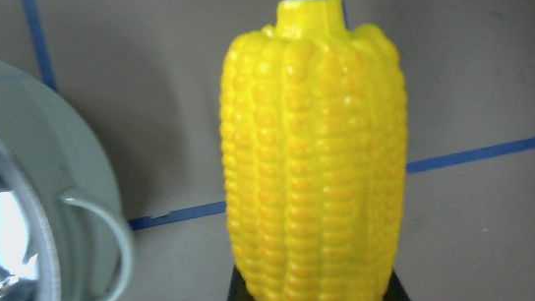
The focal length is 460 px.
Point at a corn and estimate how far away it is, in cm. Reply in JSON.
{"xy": [314, 132], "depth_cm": 10.9}
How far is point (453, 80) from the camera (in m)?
0.385
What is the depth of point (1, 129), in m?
0.250
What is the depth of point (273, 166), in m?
0.114
